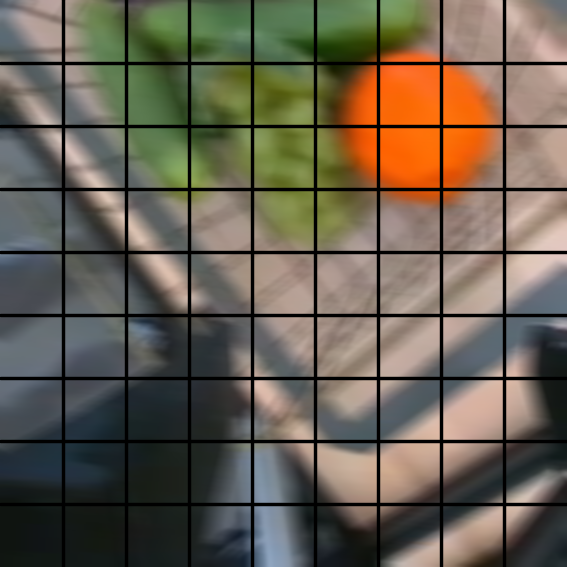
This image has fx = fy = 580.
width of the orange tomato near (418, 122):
7.1 cm
